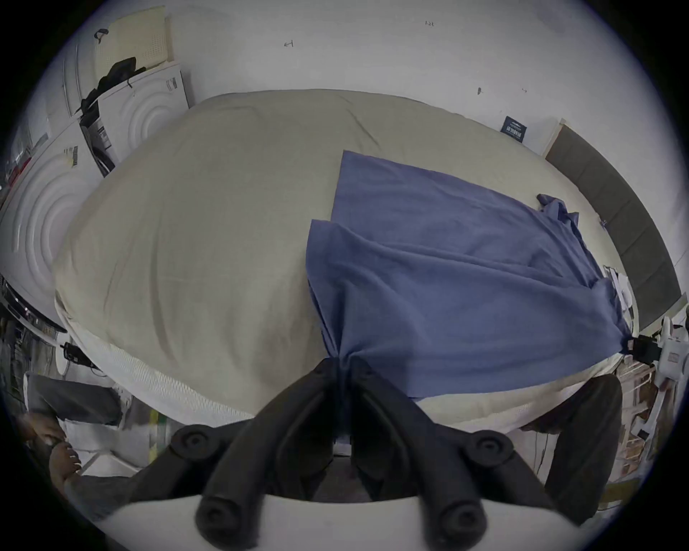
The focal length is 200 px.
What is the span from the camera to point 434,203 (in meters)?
0.240

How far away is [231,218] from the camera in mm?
211

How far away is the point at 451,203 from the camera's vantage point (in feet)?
0.803

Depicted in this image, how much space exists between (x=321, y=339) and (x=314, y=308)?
0.027 metres

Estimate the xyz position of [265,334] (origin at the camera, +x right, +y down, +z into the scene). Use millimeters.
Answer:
(-66, 48, 155)

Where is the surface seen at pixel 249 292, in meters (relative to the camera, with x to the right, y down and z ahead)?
(-0.086, 0.015, 0.170)

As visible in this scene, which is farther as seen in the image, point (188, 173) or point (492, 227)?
point (188, 173)

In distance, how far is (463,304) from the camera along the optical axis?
6.85 inches

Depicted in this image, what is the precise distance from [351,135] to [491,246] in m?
0.314

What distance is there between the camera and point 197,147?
1.037 feet

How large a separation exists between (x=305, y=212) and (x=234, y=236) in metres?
0.084

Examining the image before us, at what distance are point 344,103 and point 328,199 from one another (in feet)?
1.689

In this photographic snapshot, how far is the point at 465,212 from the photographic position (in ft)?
0.781

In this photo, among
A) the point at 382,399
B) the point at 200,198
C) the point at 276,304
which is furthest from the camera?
the point at 200,198

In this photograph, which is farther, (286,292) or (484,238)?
(484,238)

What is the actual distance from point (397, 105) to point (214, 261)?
0.783 metres

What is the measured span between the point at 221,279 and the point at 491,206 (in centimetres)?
37.2

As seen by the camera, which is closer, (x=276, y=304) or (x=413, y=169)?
(x=276, y=304)

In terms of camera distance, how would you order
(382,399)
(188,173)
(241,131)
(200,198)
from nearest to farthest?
(382,399) → (200,198) → (188,173) → (241,131)

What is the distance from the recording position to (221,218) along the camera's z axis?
21.0cm

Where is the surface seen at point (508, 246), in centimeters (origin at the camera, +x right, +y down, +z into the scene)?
(22.0, -4.1, 21.5)

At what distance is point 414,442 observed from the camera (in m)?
0.045

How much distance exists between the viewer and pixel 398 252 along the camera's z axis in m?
0.186
